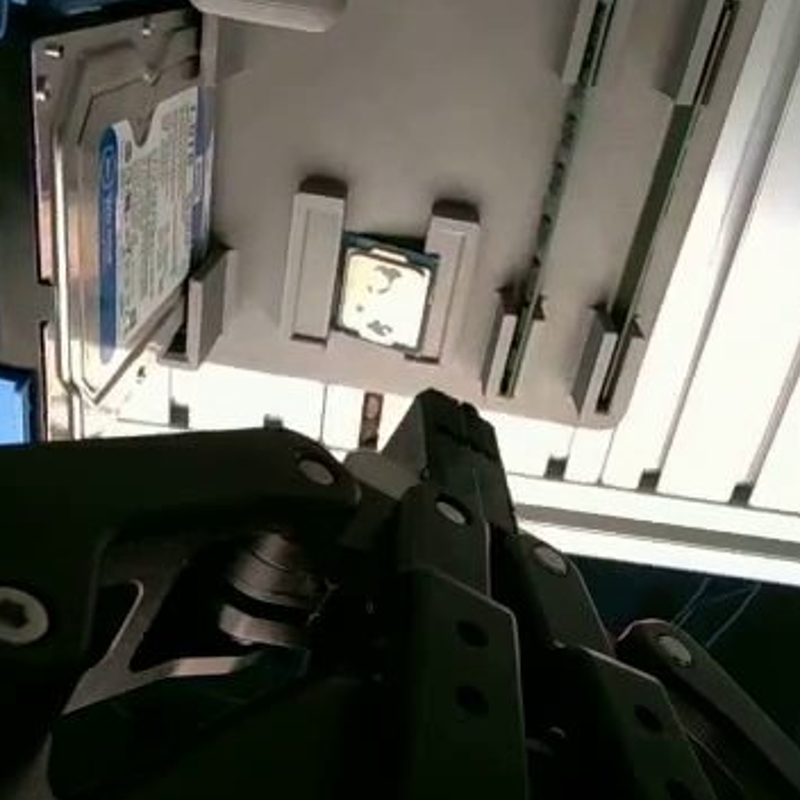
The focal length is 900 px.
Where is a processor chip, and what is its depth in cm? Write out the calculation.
Position in the image: (387, 282)
Edges: (373, 341), (393, 247)
Apparent span = √((393 − 373)² + (341 − 247)²) = 96 px
True span ≈ 3.5 cm
Distance = focal length × true span ÷ apparent span = 900 × 3.5 ÷ 96 = 32.8 cm
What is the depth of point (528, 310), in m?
0.312
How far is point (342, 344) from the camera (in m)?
0.346
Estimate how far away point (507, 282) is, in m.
0.330
